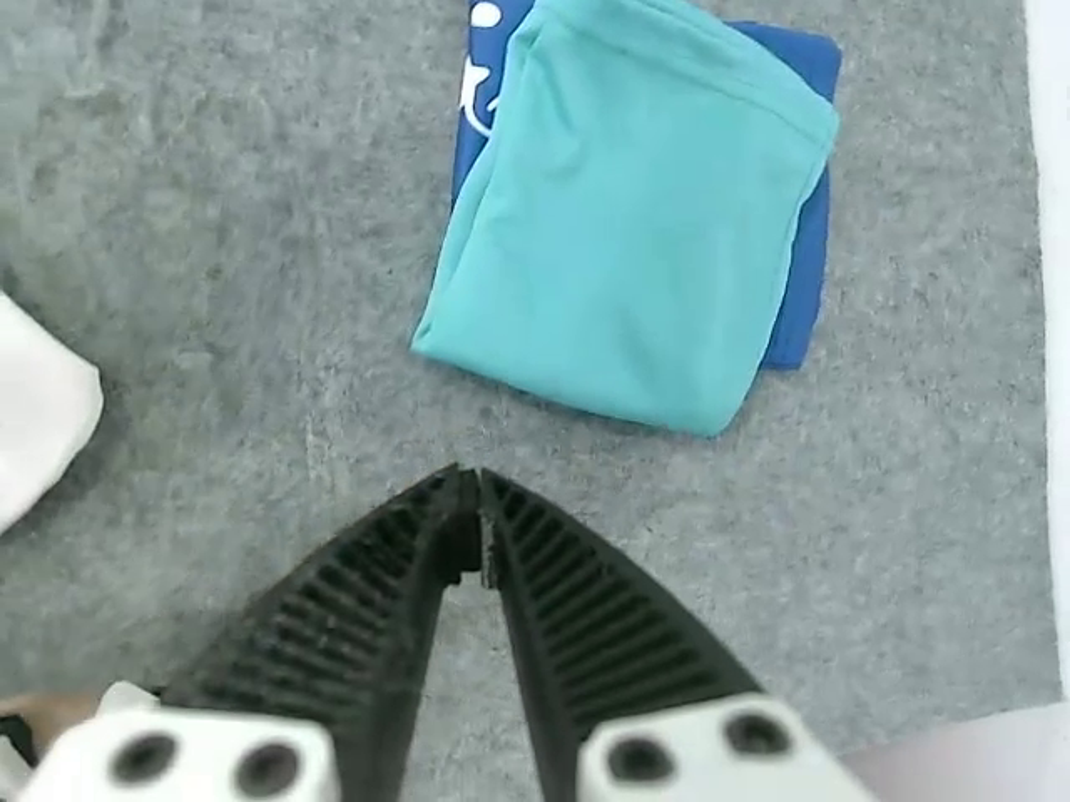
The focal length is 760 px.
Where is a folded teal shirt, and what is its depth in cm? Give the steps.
Pixel: (644, 218)
Endpoints: (481, 156), (789, 256)
Span in the image = sqrt((789 - 481)^2 + (256 - 156)^2) = 324 px
Real span: about 14.0 cm
Distance from the camera = focal length * real span / span in the image = 760 * 14.0 / 324 = 32.8 cm
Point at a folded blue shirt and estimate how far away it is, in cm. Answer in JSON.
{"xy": [803, 284], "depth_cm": 36.1}
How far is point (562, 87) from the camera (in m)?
0.301
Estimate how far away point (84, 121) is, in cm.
26.8
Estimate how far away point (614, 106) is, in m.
0.306
